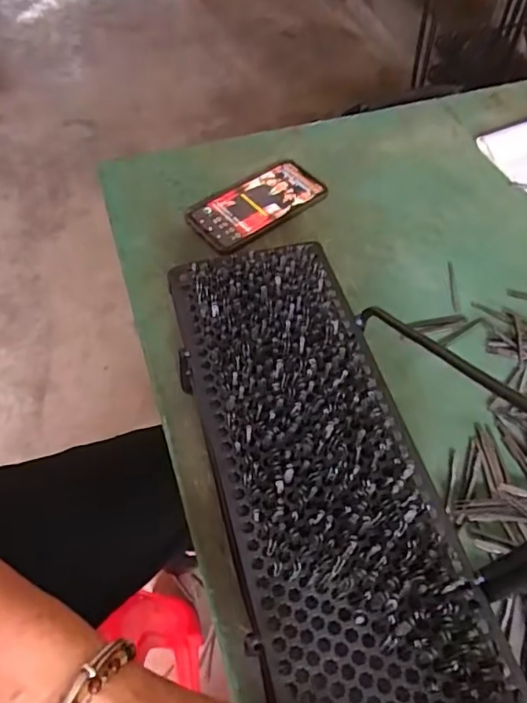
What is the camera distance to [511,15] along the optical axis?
112.3cm

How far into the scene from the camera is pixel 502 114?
76.0 cm

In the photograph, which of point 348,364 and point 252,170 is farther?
point 252,170

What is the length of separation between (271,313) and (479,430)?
21.3 centimetres

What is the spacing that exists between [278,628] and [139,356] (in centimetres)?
93.4

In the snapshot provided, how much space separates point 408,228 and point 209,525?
1.282ft

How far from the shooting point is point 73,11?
2035 mm

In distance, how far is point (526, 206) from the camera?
647 millimetres

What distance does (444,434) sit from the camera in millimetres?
477

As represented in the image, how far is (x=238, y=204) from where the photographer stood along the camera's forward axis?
0.619m

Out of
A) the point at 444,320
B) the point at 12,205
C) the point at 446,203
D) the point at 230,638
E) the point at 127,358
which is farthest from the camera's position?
the point at 12,205

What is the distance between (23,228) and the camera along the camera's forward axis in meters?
1.473

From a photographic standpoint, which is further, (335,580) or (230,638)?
(230,638)

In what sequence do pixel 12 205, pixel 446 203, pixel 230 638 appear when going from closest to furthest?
1. pixel 230 638
2. pixel 446 203
3. pixel 12 205

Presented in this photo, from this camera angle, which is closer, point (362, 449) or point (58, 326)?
point (362, 449)

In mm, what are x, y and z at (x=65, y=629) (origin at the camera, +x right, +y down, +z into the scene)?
(-98, 137, 264)

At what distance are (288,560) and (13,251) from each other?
4.618 feet

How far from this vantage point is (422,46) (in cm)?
114.0

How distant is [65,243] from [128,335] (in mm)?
410

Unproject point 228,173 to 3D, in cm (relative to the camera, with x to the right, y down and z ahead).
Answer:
(-4.4, -22.4, 67.2)

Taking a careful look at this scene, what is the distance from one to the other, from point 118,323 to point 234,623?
0.983 meters

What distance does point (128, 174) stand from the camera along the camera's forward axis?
66.4 cm

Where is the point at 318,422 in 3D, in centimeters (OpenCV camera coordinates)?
(3.9, 5.1, 38.8)
